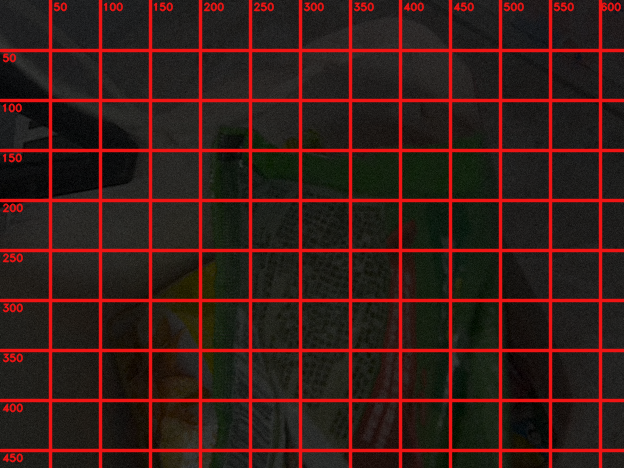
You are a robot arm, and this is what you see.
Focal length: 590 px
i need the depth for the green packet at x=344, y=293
I'd estimate 11.8 centimeters.
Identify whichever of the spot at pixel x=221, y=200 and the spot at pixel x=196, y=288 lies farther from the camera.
The spot at pixel x=196, y=288 is the more distant one.
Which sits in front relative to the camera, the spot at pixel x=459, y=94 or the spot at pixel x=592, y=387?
The spot at pixel x=459, y=94 is nearer.
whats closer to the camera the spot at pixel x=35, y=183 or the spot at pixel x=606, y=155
The spot at pixel x=35, y=183 sits closer.
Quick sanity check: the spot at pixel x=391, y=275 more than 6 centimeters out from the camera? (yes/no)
Yes.
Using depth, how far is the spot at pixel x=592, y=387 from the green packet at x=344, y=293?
About 34.7 centimeters apart.
